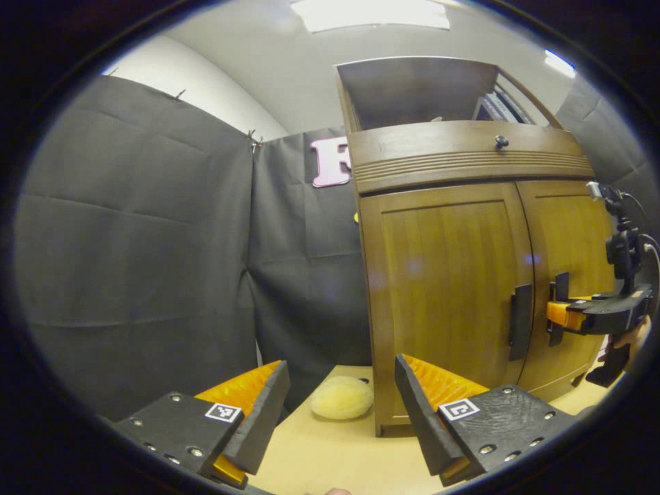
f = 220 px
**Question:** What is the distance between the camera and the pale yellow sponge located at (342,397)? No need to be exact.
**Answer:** 45 centimeters

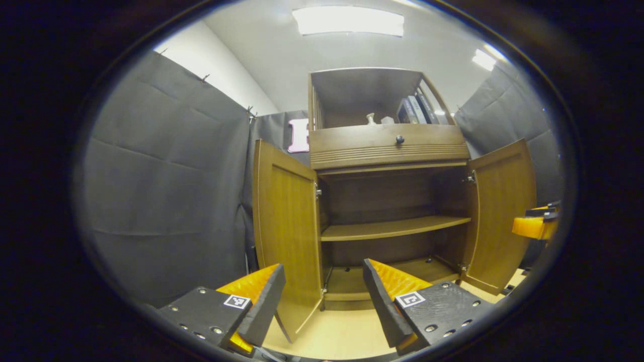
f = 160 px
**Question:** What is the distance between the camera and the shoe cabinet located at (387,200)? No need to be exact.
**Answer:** 75 centimeters

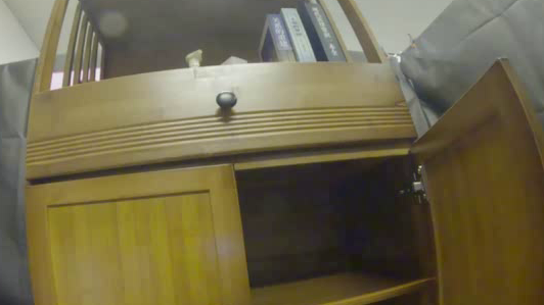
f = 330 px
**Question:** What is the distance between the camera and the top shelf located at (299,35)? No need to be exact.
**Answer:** 74 centimeters

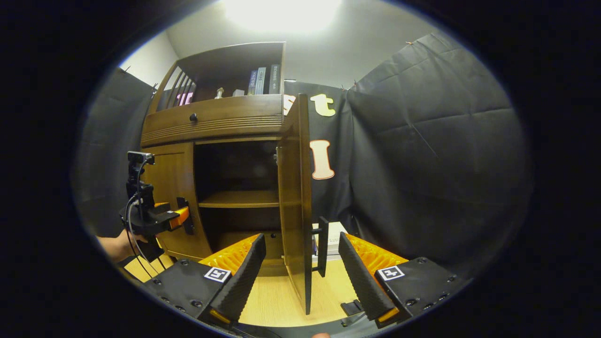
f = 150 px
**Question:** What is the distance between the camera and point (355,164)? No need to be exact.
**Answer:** 107 centimeters

